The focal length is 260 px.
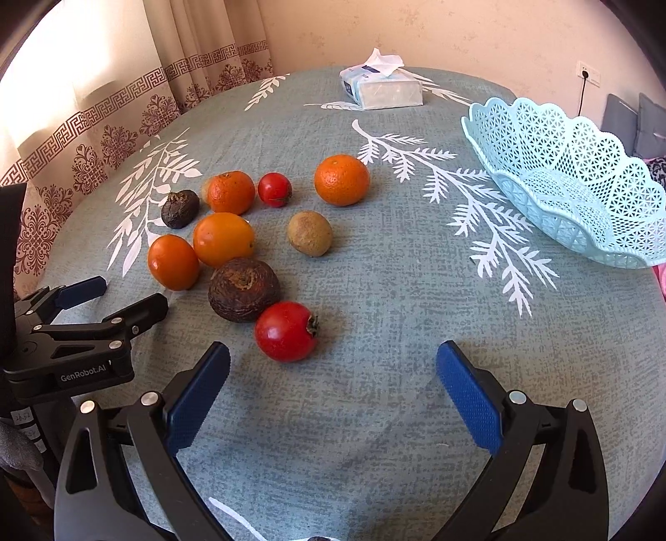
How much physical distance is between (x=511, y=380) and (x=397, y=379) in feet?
0.191

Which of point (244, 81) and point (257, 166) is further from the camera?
point (244, 81)

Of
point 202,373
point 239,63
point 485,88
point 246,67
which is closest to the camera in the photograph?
point 202,373

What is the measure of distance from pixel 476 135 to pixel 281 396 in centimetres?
22.7

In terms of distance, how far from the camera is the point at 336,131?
0.849 feet

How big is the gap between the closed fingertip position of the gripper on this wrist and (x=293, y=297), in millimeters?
34

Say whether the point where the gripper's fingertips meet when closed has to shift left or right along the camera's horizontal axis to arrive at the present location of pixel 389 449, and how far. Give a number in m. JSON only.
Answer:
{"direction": "right", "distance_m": 0.023}

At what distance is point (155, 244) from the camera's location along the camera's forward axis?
0.466ft

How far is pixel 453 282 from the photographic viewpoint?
130 mm

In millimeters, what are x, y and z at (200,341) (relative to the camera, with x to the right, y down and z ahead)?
(-74, 39, 129)

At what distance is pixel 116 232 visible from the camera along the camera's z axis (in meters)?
0.230

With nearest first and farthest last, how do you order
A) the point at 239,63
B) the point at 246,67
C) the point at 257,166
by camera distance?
the point at 257,166 → the point at 239,63 → the point at 246,67

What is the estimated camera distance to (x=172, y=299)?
0.152 metres

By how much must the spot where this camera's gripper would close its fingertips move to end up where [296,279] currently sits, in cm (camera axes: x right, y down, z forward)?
(-2.0, -3.3, 1.8)

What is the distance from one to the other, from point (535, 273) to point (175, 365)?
224mm

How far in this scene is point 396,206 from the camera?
172mm

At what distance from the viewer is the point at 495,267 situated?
5.11 inches

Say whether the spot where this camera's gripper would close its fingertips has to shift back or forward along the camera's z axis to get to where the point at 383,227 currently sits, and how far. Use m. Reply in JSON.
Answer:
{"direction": "forward", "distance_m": 0.032}

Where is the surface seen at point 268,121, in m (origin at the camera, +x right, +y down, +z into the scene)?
(-0.088, -0.219, 0.316)

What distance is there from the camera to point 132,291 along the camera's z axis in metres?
0.163

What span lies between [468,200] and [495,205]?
0.023 metres

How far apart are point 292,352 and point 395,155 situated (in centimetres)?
19.4

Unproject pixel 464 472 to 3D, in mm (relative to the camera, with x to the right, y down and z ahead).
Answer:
(55, 82, 70)

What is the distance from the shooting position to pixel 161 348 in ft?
0.420

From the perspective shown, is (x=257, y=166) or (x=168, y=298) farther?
(x=257, y=166)

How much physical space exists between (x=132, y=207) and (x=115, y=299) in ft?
0.537

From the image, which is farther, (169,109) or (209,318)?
(169,109)
